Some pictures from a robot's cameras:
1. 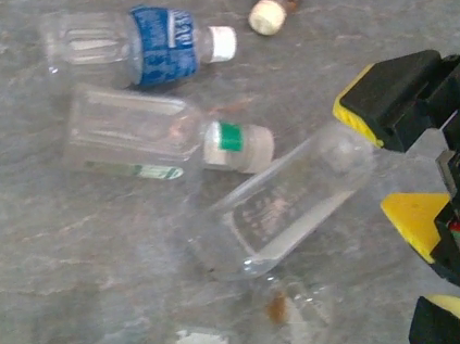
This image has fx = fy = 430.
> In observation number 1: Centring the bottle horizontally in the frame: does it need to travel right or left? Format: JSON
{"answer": "right"}
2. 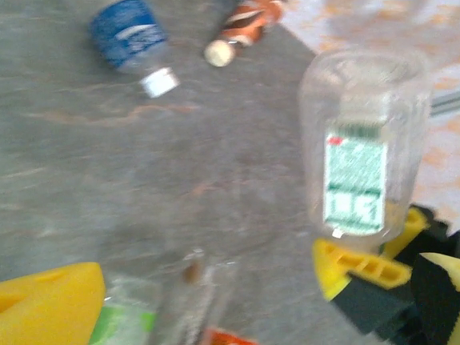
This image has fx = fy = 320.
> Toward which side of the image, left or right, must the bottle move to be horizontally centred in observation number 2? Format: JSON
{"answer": "left"}
